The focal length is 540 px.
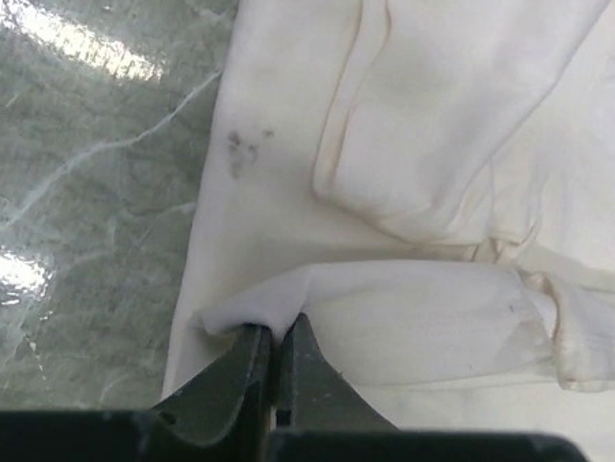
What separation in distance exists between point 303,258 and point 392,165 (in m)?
0.05

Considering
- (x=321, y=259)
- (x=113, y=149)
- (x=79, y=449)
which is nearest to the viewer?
(x=79, y=449)

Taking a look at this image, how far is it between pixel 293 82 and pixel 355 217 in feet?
0.18

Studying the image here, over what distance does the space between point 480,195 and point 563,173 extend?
0.169 ft

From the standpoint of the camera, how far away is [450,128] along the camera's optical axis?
0.21m

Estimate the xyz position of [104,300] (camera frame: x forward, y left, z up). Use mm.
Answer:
(197, 76, -26)

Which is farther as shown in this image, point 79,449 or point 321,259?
point 321,259

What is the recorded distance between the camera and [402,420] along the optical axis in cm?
22.9

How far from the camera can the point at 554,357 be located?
201 mm

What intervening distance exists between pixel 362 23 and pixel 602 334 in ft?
0.51

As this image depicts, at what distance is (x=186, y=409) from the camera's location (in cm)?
7.9

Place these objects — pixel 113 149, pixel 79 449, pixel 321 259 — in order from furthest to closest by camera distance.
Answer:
pixel 321 259, pixel 113 149, pixel 79 449

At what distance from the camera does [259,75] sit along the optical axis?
19.6cm

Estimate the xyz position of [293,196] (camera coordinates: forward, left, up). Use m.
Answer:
(0.203, 0.005, 0.013)

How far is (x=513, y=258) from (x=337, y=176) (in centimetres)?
9.3

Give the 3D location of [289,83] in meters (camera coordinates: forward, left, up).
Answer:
(0.198, 0.006, 0.054)

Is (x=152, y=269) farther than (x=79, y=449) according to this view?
Yes

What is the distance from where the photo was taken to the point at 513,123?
8.34 inches

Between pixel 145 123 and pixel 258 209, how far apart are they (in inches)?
1.97

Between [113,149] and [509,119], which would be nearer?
[113,149]

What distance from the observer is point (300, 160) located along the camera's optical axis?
0.20 meters

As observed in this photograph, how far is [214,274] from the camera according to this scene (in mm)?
202

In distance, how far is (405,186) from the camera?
205 mm
